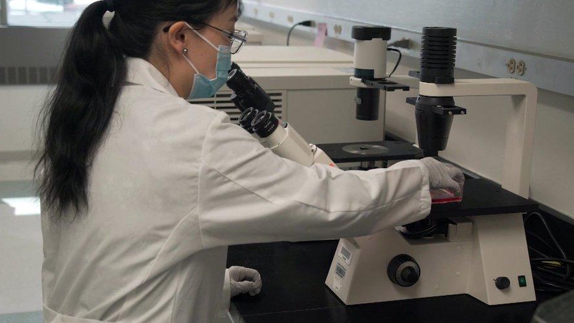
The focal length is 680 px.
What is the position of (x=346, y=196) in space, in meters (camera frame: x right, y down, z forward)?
(0.09, 0.05, 1.05)

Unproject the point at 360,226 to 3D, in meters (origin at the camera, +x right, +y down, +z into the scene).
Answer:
(0.12, 0.10, 1.08)

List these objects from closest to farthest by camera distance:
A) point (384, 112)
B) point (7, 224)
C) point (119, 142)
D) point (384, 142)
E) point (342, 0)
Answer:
point (119, 142) → point (384, 142) → point (384, 112) → point (342, 0) → point (7, 224)

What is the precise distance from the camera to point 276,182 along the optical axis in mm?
1002

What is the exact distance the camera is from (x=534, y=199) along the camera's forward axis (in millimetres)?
1576

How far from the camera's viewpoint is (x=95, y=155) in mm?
1047

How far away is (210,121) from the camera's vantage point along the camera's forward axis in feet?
3.27

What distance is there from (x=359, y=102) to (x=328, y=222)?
49 centimetres

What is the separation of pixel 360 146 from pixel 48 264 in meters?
0.73

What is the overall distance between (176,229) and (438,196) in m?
0.51

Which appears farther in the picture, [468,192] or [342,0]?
[342,0]

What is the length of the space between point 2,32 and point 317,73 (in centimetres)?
281

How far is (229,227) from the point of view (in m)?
1.00

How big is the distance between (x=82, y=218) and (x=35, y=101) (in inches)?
131

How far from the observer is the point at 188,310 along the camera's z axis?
1.08 metres

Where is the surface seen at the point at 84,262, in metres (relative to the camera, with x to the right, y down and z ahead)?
(-0.32, 0.16, 1.09)

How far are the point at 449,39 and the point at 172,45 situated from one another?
487mm

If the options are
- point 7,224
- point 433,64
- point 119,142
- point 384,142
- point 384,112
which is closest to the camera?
point 119,142

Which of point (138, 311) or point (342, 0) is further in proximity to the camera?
point (342, 0)

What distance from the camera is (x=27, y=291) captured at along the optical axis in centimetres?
261

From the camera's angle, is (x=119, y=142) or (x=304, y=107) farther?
(x=304, y=107)

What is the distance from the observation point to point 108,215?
1.04 meters

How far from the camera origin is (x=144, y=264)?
1.03m
